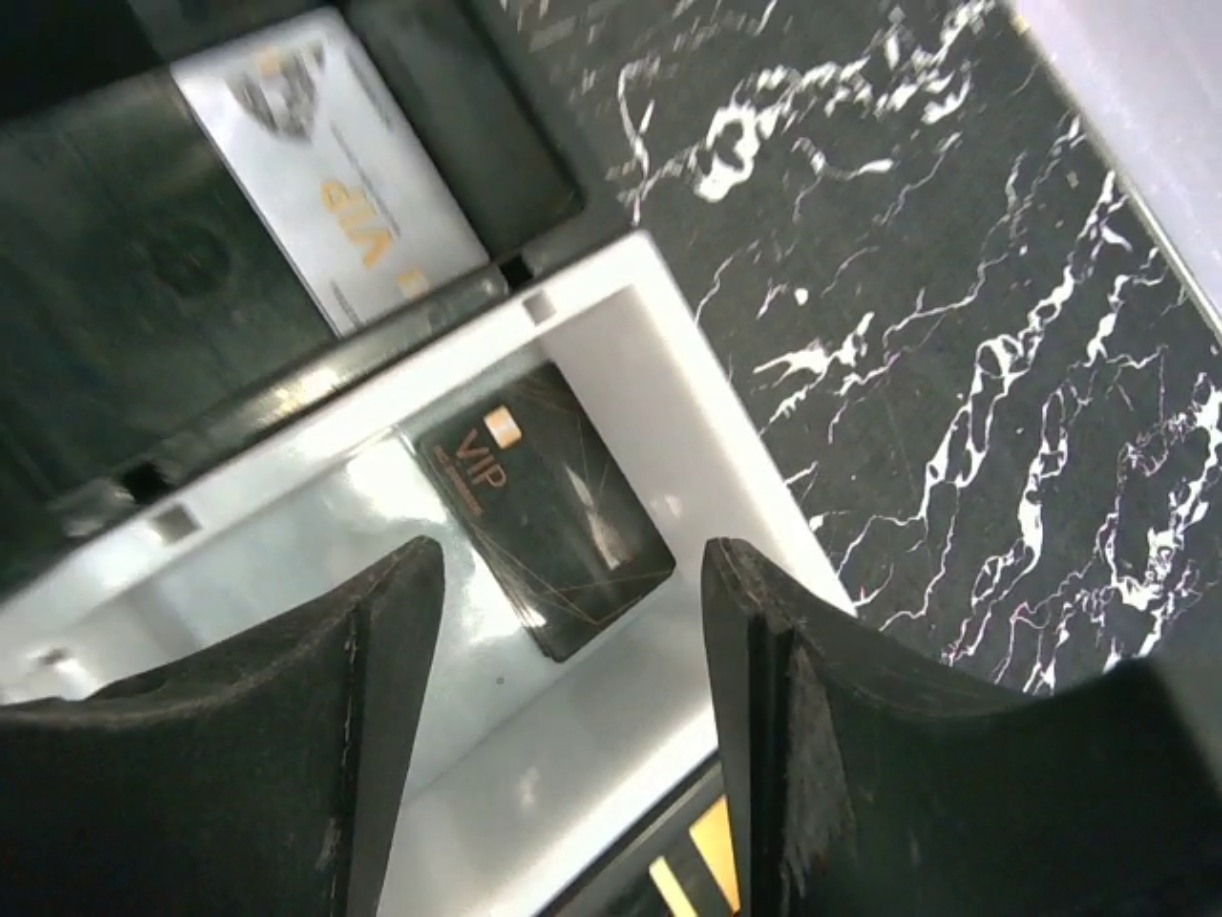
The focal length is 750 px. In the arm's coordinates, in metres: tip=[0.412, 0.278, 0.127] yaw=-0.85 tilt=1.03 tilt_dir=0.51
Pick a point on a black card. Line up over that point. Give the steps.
Black card: at (545, 505)
Spot straight below the gripper: (473, 549)
Error right in the image ~ 0.023 m
Error up in the image ~ 0.016 m
Image right, in the arm's axes = (cos(yaw), sin(yaw)) = (cos(-0.85), sin(-0.85)) = (0.660, -0.751)
Image up, in the arm's axes = (-sin(yaw), cos(yaw)) = (0.751, 0.660)
Move = error right * image right + error up * image up = 0.023 * (0.660, -0.751) + 0.016 * (0.751, 0.660) = (0.027, -0.007) m
Goal = tip + move = (0.412, 0.278) + (0.027, -0.007) = (0.439, 0.271) m
Length of the move = sqrt(0.027**2 + (-0.007)**2) = 0.028 m
Already lined up (within 0.02 m)? 0.028 >= 0.02, so no
